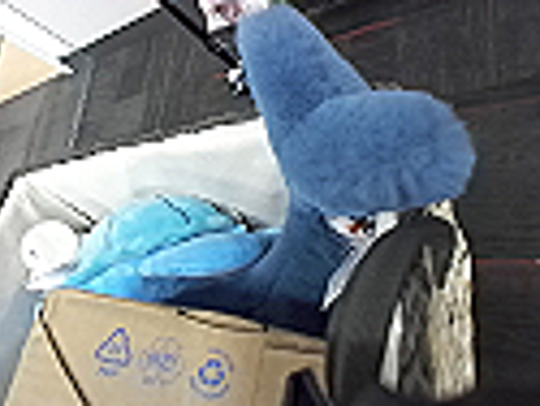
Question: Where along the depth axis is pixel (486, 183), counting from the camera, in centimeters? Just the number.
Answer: 76.5

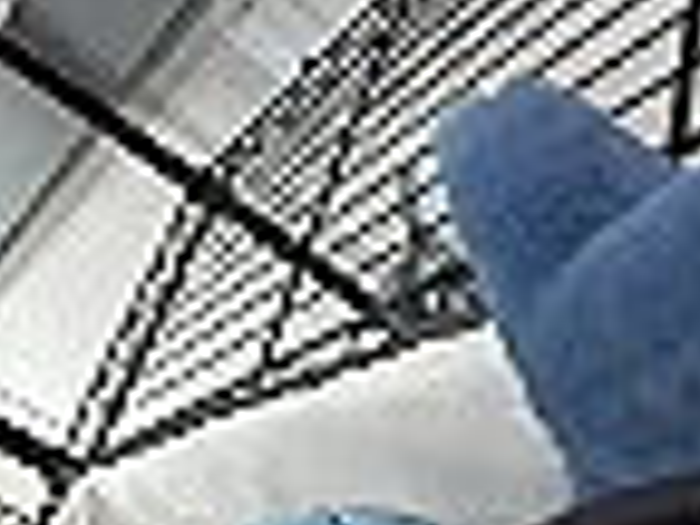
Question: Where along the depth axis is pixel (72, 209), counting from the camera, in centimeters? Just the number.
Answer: 101.3

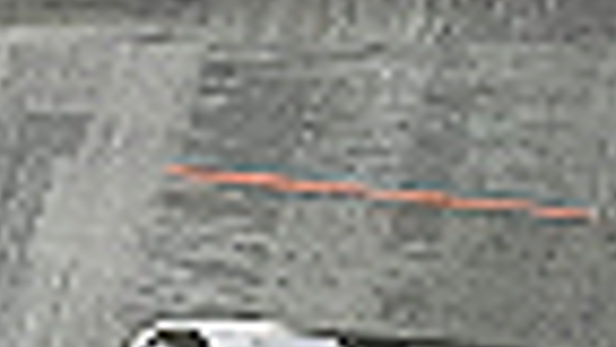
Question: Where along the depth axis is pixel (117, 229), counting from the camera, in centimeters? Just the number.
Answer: 112.6

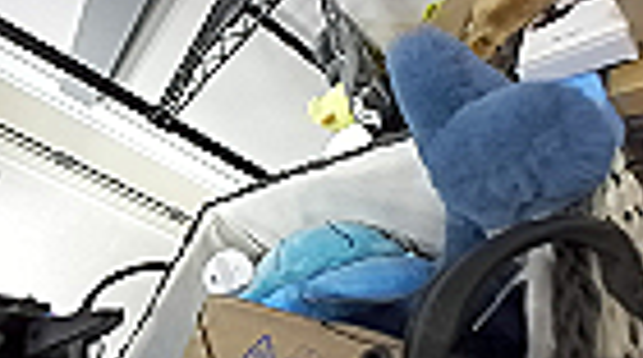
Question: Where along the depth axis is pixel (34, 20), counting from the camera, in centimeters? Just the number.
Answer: 105.6

